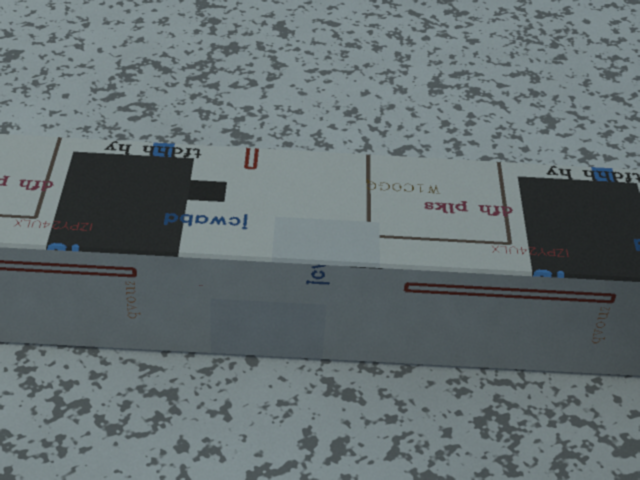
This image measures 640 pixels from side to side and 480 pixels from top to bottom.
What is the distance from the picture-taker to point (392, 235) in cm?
30.9

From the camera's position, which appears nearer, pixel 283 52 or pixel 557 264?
pixel 557 264

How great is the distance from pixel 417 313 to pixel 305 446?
0.043m

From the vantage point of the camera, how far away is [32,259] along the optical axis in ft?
0.991

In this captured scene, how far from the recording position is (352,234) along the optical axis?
1.013 feet

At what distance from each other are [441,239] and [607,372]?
0.058 metres

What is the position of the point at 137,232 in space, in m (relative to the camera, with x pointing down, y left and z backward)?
(-0.002, 0.045, -0.305)

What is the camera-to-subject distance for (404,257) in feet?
0.996

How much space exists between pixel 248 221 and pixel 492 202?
64 millimetres

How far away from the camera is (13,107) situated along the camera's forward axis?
400 millimetres

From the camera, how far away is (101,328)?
0.317m

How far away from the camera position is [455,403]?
315 mm

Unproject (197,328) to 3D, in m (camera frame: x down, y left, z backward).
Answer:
(0.023, 0.031, -0.317)

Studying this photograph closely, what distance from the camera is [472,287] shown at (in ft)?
1.000

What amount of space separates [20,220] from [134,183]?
31 millimetres

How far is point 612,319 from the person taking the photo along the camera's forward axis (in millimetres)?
311

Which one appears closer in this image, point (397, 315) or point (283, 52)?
point (397, 315)

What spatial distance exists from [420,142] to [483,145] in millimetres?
20

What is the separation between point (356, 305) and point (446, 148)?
0.102 m

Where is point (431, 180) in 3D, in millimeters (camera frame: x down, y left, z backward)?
(-16, -29, -327)
